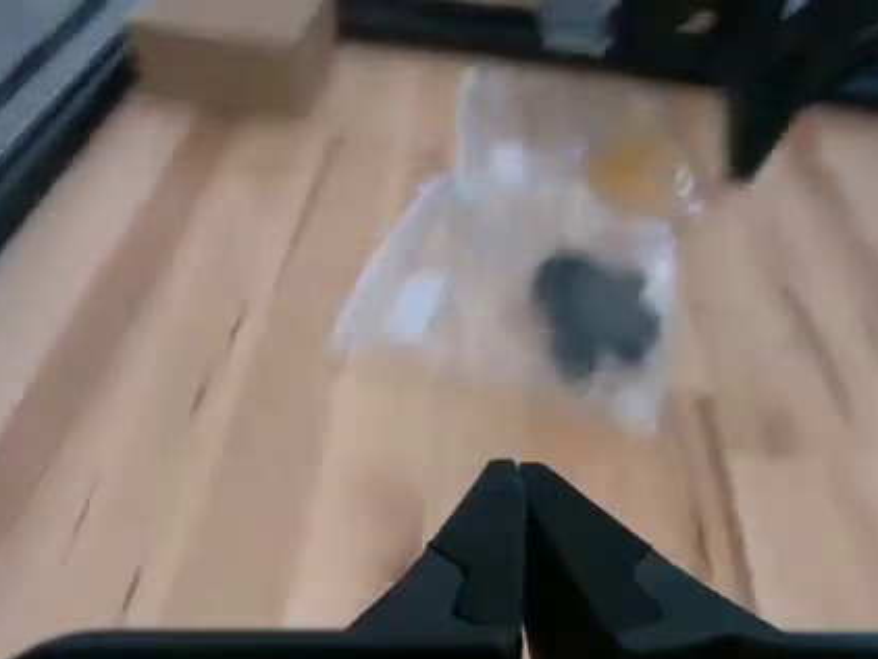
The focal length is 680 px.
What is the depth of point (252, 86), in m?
0.428
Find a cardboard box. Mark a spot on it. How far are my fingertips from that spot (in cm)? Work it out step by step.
Where the fingertips would meet: at (523, 498), depth ≈ 11.0 cm
Cardboard box: at (231, 55), depth ≈ 41.4 cm
Forward = object depth − fingertip depth = 41.4 − 11.0 = 30.4 cm
Right of the fingertips ≈ -15.2 cm
Down from the fingertips ≈ -22.1 cm
Total distance = √(forward² + right² + down²) = √(30.4² + (-15.2)² + (-22.1)²) = 40.5 cm
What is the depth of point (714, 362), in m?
0.340
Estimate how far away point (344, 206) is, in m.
0.389
